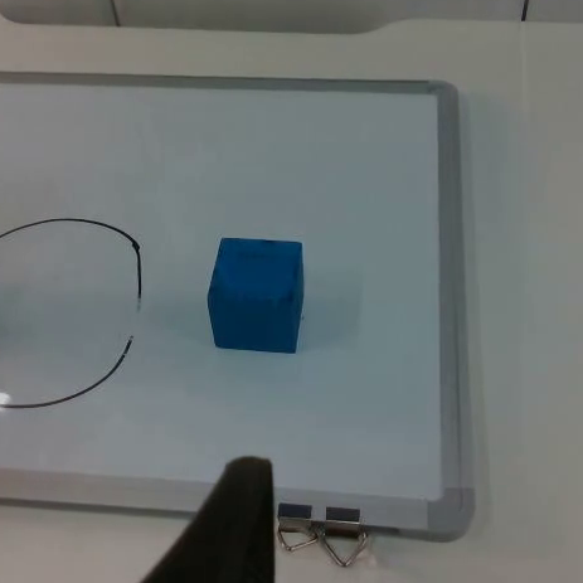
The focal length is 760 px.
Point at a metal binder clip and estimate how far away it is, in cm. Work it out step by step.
Position in the image: (294, 515)
Opposite edges: (290, 504), (300, 548)
Size in pixels = sqrt((300 - 290)**2 + (548 - 504)**2) = 45 px
Real size ~ 2.2 cm
Depth = focal length * real size / size in pixels = 760 * 2.2 / 45 = 37.2 cm
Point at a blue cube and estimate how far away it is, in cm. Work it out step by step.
Position in the image: (257, 280)
Opposite edges: (252, 349), (258, 240)
Size in pixels = sqrt((258 - 252)**2 + (349 - 240)**2) = 109 px
Real size ~ 6.7 cm
Depth = focal length * real size / size in pixels = 760 * 6.7 / 109 = 46.7 cm
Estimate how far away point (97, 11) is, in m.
0.762
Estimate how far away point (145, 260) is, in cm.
52.8
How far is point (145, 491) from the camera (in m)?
0.417
